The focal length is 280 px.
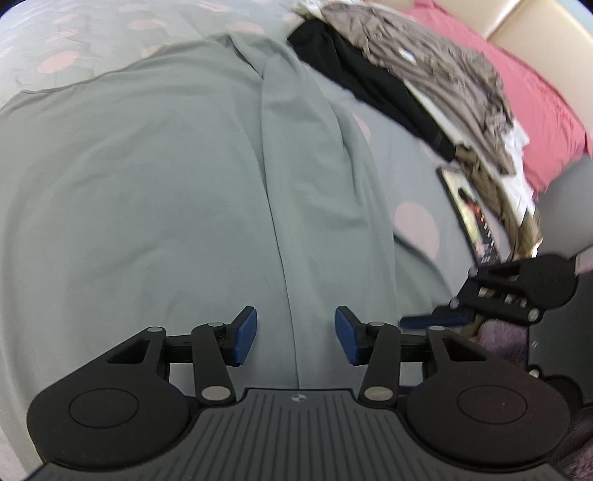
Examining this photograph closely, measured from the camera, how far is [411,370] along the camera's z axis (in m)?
0.199

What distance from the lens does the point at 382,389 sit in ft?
0.205

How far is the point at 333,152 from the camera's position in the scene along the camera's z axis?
27.1cm

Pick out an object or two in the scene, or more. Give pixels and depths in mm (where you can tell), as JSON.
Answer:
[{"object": "pillow", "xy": [537, 104]}, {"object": "phone", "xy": [474, 215], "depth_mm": 336}]

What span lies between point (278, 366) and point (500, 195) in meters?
0.427

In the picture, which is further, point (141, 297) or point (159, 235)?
point (159, 235)

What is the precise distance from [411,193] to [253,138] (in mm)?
190

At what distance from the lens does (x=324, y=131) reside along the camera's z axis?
0.897ft

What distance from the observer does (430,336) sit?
0.088m

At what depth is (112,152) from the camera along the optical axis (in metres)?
0.198

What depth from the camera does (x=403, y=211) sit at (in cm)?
28.4

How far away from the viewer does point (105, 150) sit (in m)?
0.197

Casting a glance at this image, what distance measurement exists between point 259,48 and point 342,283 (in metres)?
0.330

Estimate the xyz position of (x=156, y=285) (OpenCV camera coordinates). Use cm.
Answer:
(-9.5, 2.5, 16.7)

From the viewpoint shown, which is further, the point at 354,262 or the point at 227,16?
the point at 227,16

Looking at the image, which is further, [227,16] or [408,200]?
[227,16]

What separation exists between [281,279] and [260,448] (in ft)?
0.511

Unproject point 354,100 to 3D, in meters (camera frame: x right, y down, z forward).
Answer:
(0.081, -0.214, 0.353)
